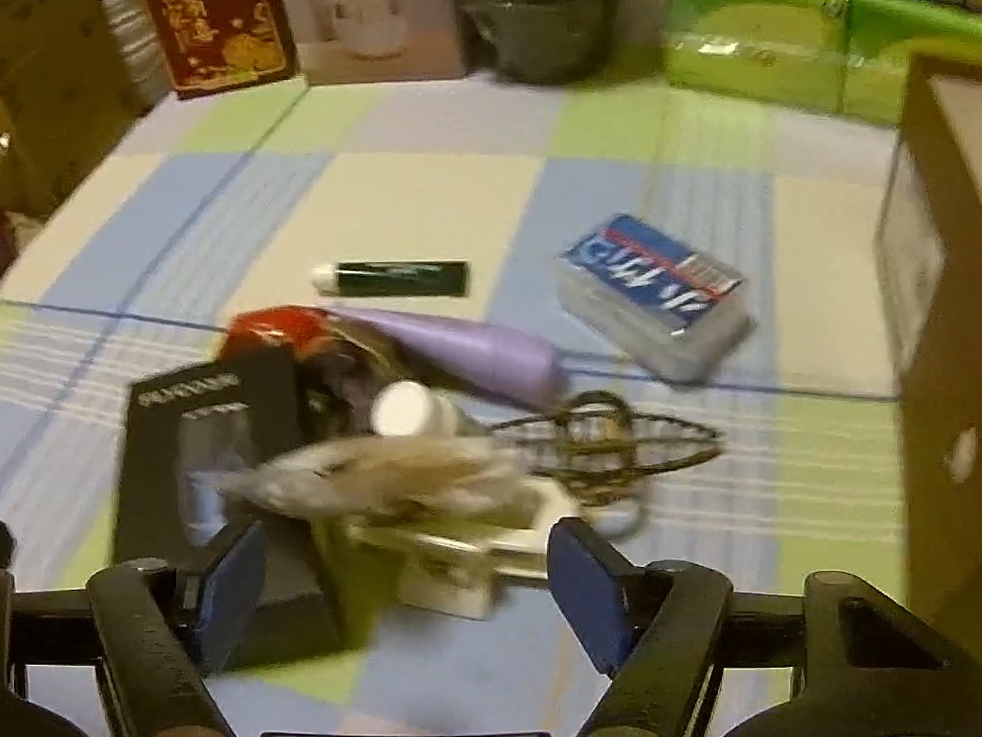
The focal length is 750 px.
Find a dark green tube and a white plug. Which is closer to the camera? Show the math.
Dark green tube: at (398, 279), depth ≈ 37.7 cm
White plug: at (467, 551), depth ≈ 24.0 cm
Depths: 24.0 < 37.7
Answer: white plug
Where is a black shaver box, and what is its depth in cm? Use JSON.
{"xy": [210, 462], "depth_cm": 26.6}
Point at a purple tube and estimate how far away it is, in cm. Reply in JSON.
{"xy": [467, 348], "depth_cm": 31.5}
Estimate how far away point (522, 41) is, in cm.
47.4
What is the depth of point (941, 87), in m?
0.27
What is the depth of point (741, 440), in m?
0.28
